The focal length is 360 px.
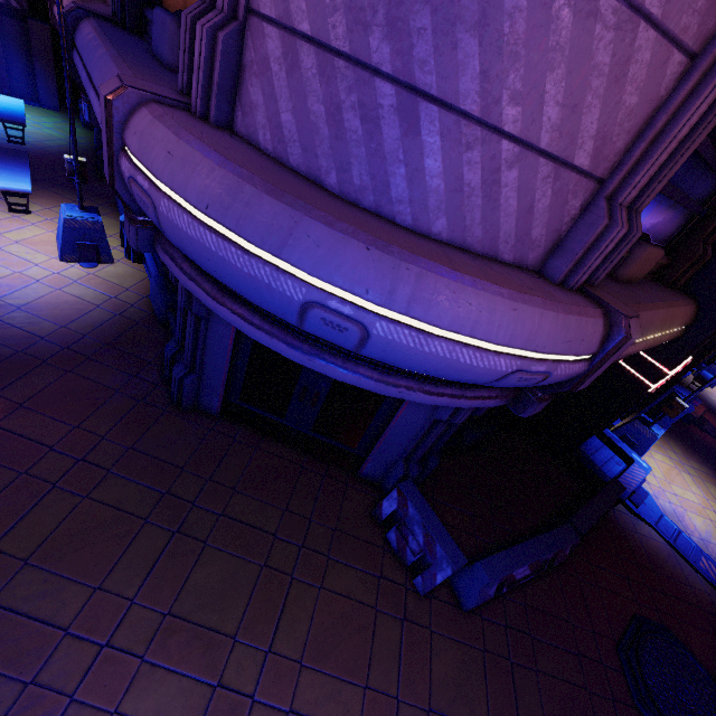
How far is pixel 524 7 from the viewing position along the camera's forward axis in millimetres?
2527

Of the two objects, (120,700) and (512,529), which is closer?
(120,700)

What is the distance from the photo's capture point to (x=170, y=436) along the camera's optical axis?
6074mm

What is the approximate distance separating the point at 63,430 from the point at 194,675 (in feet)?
12.9

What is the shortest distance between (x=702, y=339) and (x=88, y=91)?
1136 centimetres

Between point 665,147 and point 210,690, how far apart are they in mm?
7265

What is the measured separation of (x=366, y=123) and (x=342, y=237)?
1077 millimetres

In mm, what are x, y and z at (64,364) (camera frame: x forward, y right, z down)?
(6363, -5220, 109)

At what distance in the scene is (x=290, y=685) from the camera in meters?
4.30

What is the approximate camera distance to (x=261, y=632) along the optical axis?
4566 millimetres

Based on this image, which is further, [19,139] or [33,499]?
[19,139]

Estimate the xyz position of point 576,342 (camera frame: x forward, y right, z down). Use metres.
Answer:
(3.67, 2.24, -0.15)

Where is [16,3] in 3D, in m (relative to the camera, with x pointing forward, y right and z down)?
(12.79, -12.21, -12.65)

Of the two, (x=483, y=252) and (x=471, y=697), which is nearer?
(x=483, y=252)

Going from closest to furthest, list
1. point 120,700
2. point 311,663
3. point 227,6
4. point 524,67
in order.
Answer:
point 524,67, point 227,6, point 120,700, point 311,663

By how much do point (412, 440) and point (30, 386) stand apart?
20.8ft

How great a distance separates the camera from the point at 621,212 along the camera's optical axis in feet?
11.8

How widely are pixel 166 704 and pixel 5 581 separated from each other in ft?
7.55

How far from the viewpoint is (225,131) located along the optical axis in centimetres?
375

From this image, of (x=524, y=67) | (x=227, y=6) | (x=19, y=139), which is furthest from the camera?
(x=19, y=139)

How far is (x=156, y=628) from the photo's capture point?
4246 mm

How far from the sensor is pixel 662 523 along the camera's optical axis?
8.97 meters

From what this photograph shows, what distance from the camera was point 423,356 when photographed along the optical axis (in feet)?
10.8
